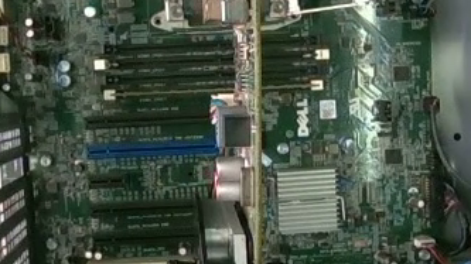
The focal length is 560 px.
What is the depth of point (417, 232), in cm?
39.9
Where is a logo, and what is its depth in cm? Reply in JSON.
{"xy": [304, 102], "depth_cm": 39.1}
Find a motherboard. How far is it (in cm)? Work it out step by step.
Location: (160, 106)
Edge pixels: (6, 90), (429, 57)
Size in the image = √((429 - 6)² + (90 - 57)²) = 424 px
Actual size ≈ 29.7 cm
Depth = focal length · actual size / size in the image = 560 · 29.7 / 424 = 39.2 cm
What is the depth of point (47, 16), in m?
0.37
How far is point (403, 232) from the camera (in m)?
0.40
